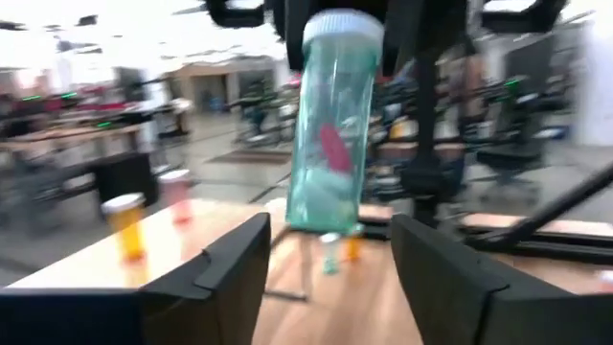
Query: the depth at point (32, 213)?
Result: approximately 2.92 meters
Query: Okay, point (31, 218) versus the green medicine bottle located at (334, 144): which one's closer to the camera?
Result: the green medicine bottle located at (334, 144)
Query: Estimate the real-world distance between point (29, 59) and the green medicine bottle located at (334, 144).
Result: approximately 5.37 meters
